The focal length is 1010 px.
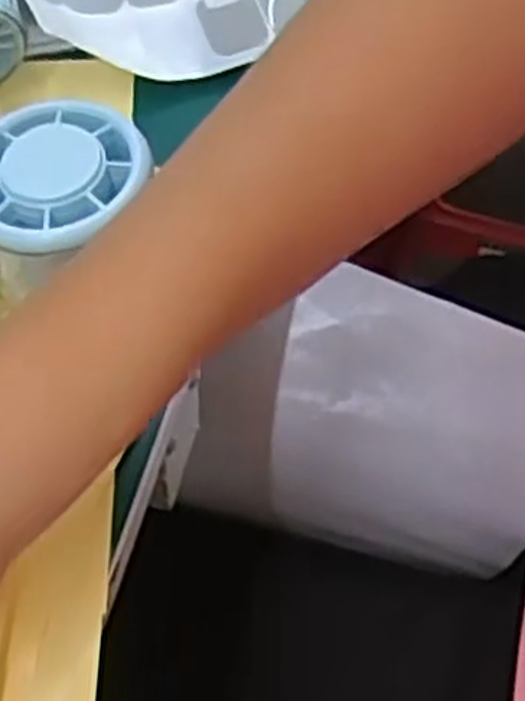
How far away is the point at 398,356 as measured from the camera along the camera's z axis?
0.495 m

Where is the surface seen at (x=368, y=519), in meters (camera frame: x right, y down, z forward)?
(0.051, 0.081, 0.519)

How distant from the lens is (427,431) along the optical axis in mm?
495

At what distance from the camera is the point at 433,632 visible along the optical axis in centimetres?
52.5

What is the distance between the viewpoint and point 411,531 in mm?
517

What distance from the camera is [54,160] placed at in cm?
28.6

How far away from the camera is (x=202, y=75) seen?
1.287ft

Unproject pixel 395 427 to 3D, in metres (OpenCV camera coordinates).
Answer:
(0.062, 0.035, 0.498)

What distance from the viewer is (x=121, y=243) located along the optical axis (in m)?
0.240

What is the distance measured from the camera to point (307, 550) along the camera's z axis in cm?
54.9

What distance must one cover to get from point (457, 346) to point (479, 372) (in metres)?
0.015

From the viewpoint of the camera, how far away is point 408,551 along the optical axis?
21.05 inches

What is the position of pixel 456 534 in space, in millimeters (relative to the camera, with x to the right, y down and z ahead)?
(91, 85, 508)
